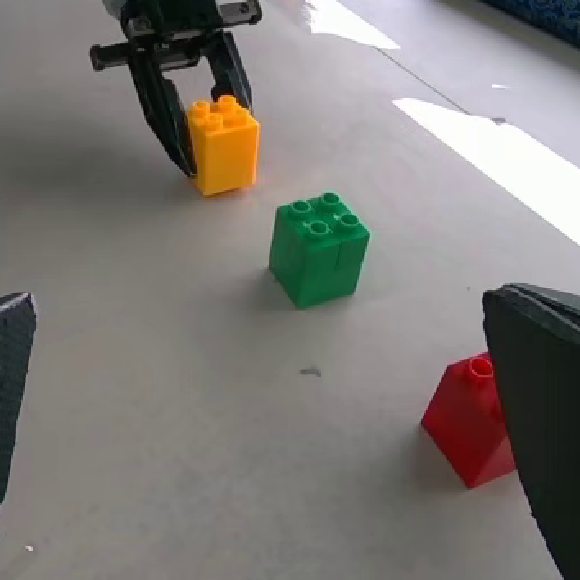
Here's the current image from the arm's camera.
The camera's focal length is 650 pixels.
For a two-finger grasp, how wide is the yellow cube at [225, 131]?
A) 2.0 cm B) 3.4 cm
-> B
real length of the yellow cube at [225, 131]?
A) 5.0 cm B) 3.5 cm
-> A
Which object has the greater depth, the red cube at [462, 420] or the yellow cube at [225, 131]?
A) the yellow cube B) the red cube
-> A
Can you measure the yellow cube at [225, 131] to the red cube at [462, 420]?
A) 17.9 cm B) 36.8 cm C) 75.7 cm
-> A
